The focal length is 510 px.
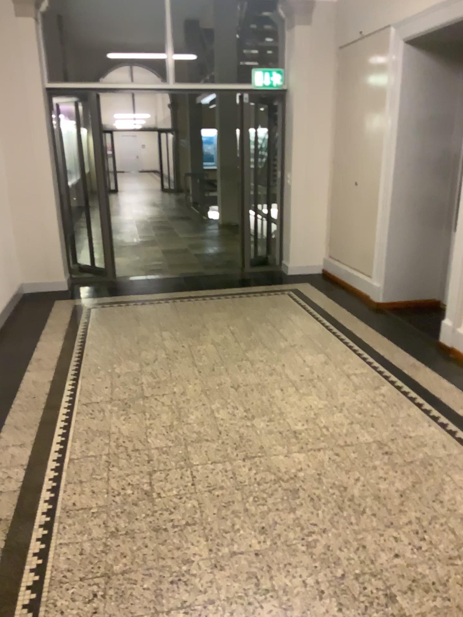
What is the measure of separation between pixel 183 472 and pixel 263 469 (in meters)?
0.39

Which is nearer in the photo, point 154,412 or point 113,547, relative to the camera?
point 113,547

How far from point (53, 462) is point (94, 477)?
0.27 meters

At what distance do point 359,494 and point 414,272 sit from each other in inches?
121

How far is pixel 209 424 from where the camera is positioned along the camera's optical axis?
9.56 feet

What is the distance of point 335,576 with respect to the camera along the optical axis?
1869 mm

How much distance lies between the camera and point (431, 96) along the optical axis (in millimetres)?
4461

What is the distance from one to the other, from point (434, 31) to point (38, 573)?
438 centimetres

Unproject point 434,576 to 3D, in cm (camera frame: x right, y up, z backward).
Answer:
(75, -101, -187)

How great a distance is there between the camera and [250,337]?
4.22 metres

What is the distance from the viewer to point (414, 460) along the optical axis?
2559 mm

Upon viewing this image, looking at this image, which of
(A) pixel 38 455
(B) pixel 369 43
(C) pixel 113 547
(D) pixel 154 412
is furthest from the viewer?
(B) pixel 369 43

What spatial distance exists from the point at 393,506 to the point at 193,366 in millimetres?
1807

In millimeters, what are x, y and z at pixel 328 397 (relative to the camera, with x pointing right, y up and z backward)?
(616, -607, -3203)

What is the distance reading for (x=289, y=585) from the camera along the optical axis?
183 cm

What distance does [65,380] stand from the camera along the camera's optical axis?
3.48 m

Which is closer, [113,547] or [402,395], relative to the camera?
[113,547]

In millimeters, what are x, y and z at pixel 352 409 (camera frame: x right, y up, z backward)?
(732, -651, -3051)

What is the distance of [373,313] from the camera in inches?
184

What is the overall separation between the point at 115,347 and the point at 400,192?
288 centimetres

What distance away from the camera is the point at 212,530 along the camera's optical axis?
82.6 inches

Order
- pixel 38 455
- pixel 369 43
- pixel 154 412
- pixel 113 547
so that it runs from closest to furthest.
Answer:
pixel 113 547, pixel 38 455, pixel 154 412, pixel 369 43
